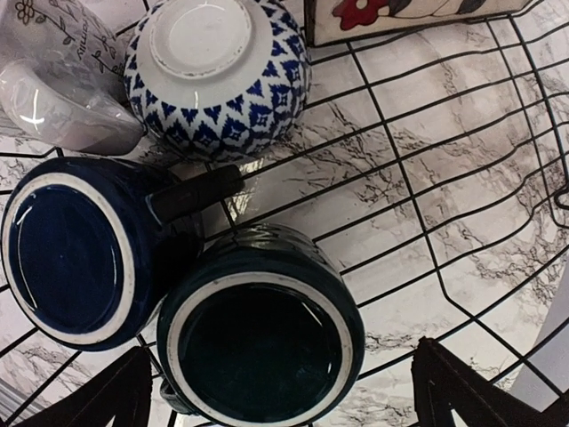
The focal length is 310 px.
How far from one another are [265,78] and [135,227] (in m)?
0.089

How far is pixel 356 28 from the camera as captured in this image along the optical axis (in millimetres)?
167

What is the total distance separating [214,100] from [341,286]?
0.323 feet

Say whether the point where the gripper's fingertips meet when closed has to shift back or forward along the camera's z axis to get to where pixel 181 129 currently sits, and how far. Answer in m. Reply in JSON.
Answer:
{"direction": "forward", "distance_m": 0.050}

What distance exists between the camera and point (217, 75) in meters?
0.124

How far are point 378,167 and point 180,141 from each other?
125mm

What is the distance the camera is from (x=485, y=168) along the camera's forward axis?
0.692ft

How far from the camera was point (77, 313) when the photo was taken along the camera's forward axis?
100mm

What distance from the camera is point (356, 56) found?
18.2 centimetres

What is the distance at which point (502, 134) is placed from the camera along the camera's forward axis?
0.208 metres

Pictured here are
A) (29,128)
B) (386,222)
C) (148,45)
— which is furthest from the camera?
(386,222)

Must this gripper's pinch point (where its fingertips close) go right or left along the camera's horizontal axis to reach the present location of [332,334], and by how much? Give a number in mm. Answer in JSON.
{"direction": "right", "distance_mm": 19}

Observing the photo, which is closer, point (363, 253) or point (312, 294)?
point (312, 294)

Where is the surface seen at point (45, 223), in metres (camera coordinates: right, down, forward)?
(-0.091, 0.005, 0.097)

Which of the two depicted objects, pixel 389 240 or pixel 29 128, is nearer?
pixel 29 128

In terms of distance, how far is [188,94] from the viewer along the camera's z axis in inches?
5.21

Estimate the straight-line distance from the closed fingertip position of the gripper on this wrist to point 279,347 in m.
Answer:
0.010

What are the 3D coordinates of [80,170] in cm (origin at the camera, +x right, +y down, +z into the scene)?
(-7.3, -1.5, 9.8)

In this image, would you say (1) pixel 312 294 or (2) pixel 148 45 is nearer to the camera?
(1) pixel 312 294

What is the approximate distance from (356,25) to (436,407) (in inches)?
7.92

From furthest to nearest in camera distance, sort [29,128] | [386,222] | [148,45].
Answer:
[386,222] > [148,45] > [29,128]

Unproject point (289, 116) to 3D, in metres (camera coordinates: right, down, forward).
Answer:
(0.007, -0.053, 0.168)

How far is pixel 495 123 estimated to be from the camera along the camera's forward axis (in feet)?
0.678

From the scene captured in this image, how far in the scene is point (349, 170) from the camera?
0.684 feet

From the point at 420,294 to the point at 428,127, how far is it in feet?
0.424

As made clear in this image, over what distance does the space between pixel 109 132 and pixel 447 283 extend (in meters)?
0.253

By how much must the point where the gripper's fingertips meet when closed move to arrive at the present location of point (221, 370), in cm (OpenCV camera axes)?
(-2.2, 0.8, 1.0)
